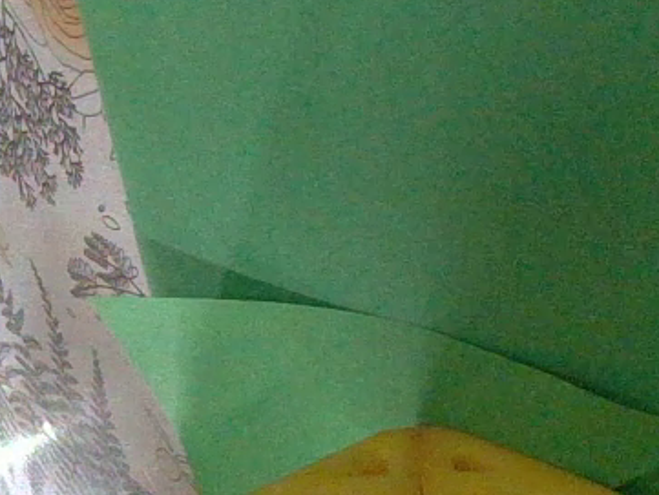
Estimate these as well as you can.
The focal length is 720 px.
<question>Less than 0.05 meters from the camera: is that where the paper at pixel x=407, y=28 is?</question>
<answer>Nope.</answer>
<question>How far from the camera would you say the point at x=603, y=0 is?</question>
<answer>0.058 meters.</answer>
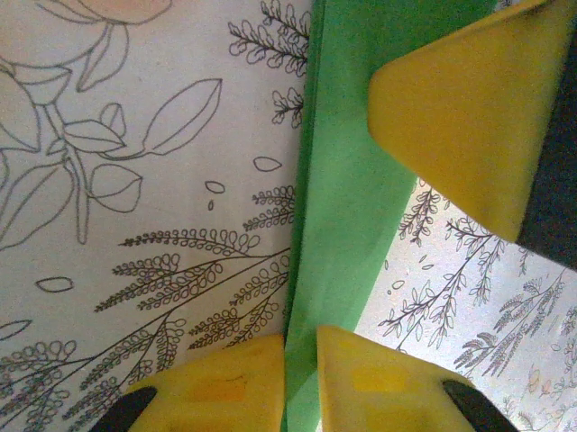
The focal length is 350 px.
<question>Less than 0.04 meters from the camera: is that where the paper plane at pixel x=347, y=180 is?</question>
<answer>Nope.</answer>
<question>How far from the camera would you say the point at x=142, y=375 is?</question>
<answer>0.075 meters.</answer>
